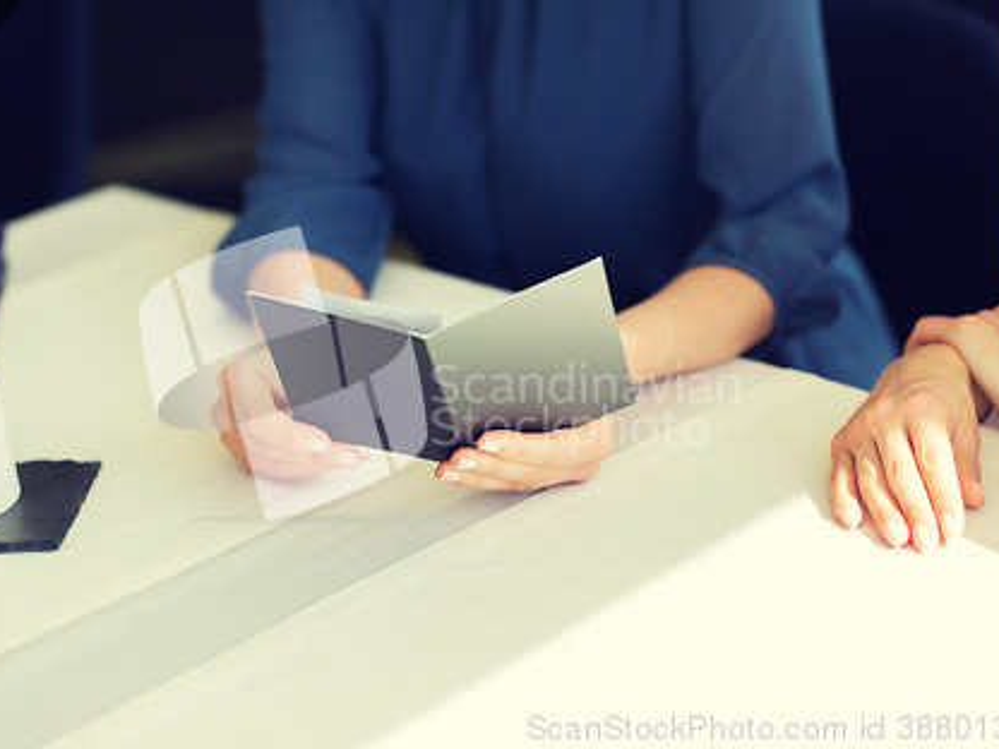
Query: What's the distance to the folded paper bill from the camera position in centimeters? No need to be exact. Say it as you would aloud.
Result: seventy-seven centimetres
